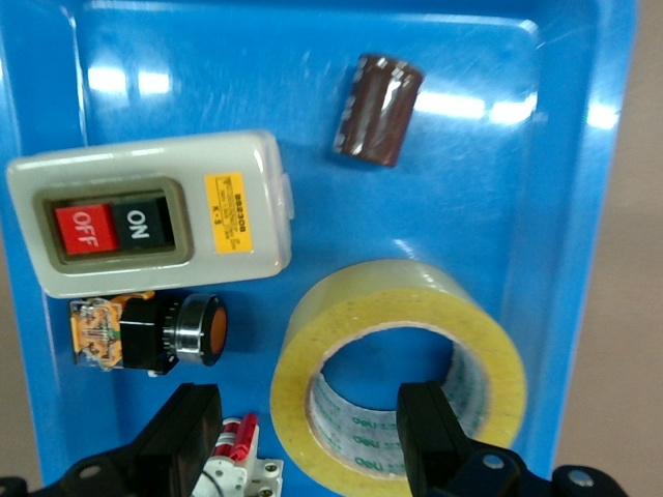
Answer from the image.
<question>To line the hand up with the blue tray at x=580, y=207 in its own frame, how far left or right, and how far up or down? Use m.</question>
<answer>It's 0.119 meters right and 0.081 meters up in the gripper's frame.</answer>
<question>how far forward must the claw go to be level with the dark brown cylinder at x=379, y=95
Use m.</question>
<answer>Looks like 0.014 meters.</answer>
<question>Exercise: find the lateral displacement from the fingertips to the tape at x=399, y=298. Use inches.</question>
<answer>My estimate is 1.4 inches right.</answer>
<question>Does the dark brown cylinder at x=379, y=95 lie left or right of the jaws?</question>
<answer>Confirmed: right.</answer>
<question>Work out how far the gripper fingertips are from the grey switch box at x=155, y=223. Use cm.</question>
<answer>9.4 centimeters away.</answer>
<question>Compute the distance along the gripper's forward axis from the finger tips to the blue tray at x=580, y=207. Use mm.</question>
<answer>Looks like 19 millimeters.</answer>
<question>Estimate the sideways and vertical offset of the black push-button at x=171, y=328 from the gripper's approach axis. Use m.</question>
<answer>It's 0.066 meters left and 0.025 meters up.</answer>
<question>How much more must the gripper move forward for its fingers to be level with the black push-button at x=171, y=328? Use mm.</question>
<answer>Roughly 26 millimeters.</answer>
